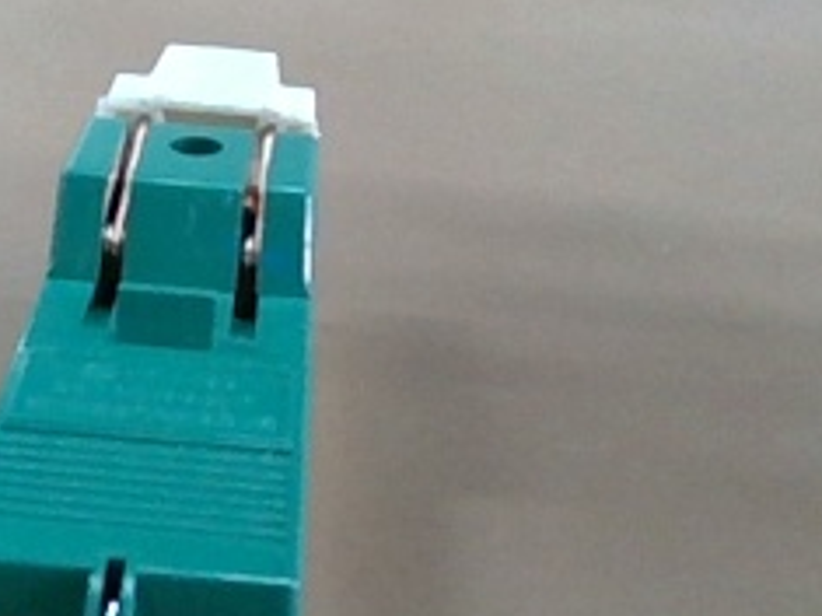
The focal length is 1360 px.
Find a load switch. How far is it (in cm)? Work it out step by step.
Pixel: (134, 442)
Edges: (3, 383), (310, 408)
Size in the image = √((310 − 3)² + (408 − 383)²) = 308 px
Actual size ≈ 4.3 cm
Distance from the camera = focal length × actual size ÷ size in the image = 1360 × 4.3 ÷ 308 = 19.0 cm
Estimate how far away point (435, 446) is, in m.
0.24
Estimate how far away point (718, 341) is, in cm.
27.6
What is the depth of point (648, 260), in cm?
30.9
